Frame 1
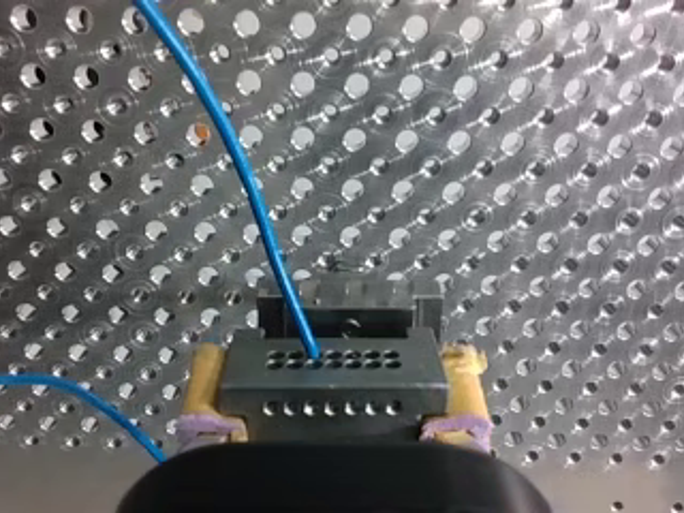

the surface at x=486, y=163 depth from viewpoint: 254 mm
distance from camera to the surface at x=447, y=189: 259 mm
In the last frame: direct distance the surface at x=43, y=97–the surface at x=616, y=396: 272 mm
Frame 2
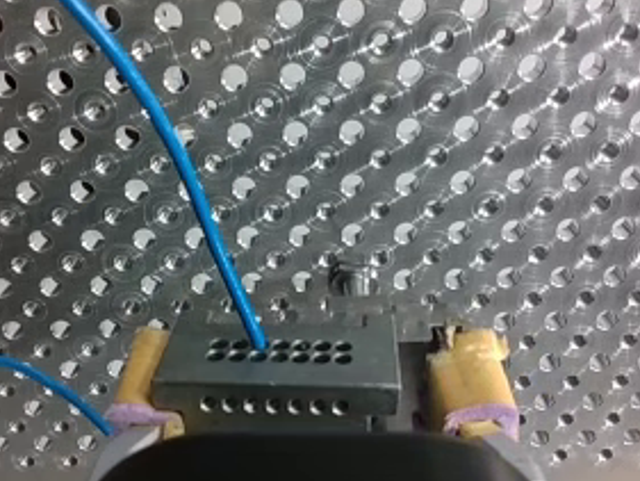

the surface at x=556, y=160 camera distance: 248 mm
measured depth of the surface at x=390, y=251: 264 mm
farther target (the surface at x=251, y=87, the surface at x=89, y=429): the surface at x=89, y=429
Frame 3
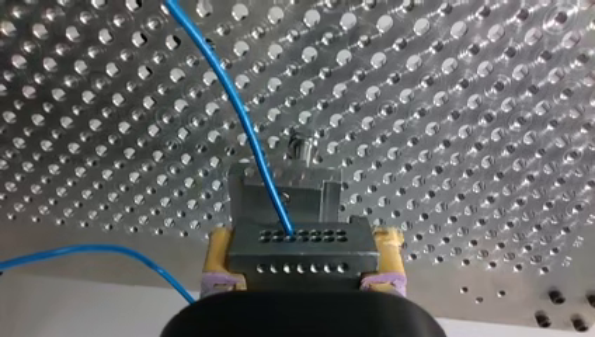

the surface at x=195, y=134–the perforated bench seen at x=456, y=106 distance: 167 mm
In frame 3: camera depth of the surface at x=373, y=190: 297 mm
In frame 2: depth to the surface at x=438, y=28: 229 mm
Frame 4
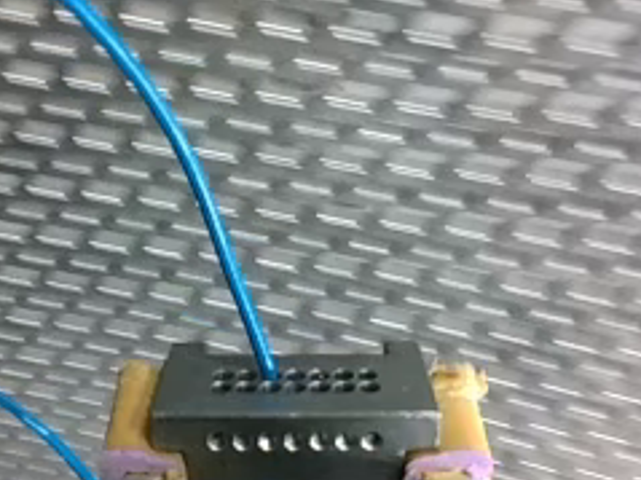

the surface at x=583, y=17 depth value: 211 mm
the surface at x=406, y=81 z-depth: 229 mm
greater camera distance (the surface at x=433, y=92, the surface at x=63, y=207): the surface at x=63, y=207
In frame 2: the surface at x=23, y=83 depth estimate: 238 mm
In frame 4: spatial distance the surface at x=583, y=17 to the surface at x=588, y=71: 14 mm
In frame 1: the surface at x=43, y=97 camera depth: 243 mm
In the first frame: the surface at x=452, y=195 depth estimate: 260 mm
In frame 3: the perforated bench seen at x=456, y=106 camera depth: 256 mm
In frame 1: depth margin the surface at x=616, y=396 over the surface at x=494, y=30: 61 mm
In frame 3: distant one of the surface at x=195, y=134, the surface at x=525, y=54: the surface at x=195, y=134
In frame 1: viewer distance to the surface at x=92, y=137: 251 mm
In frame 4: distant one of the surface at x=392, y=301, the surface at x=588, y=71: the surface at x=392, y=301
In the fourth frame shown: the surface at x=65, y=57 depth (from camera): 244 mm
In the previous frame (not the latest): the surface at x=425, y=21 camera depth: 230 mm
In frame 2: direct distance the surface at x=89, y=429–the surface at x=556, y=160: 226 mm
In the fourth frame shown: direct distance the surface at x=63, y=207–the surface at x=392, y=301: 118 mm
